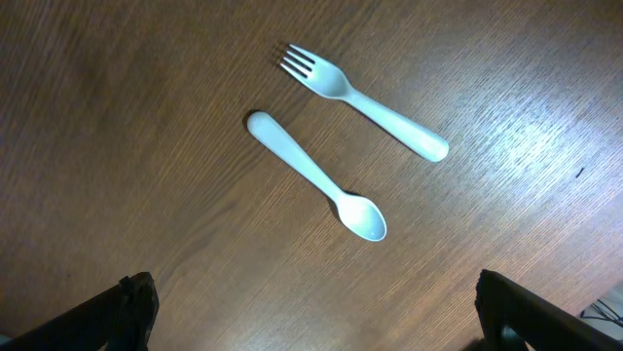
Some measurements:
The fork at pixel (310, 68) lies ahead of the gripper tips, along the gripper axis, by 19 centimetres.
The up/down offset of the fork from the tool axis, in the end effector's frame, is 4 centimetres up.
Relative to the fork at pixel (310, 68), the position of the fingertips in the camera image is lower.
